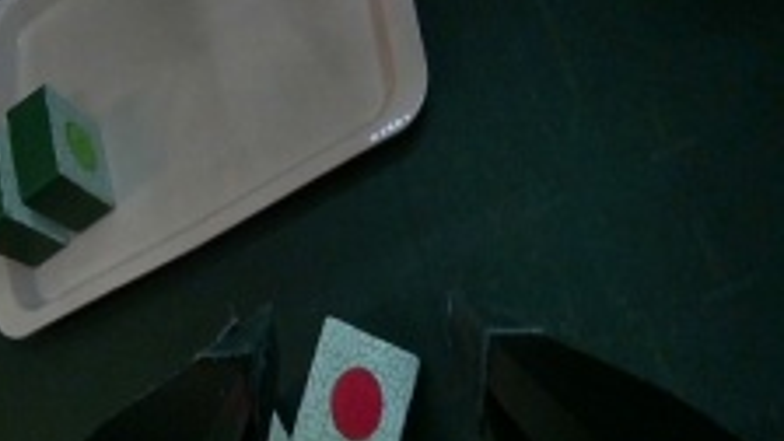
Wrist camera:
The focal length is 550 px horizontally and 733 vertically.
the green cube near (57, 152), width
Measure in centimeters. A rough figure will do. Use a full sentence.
The physical width of the green cube near (57, 152) comes out to 4 cm.

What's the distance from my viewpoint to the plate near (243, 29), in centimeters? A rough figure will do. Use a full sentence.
The plate near (243, 29) sits 26 cm from the camera.

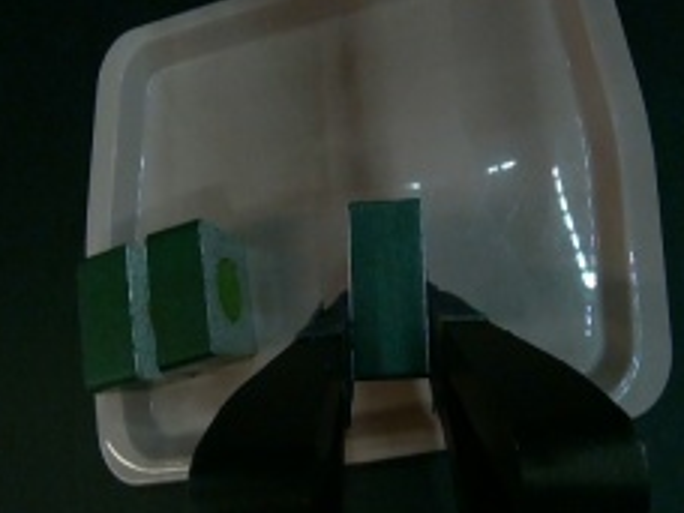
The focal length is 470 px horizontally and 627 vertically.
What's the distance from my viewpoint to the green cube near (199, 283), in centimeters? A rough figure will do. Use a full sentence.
The green cube near (199, 283) sits 16 cm from the camera.

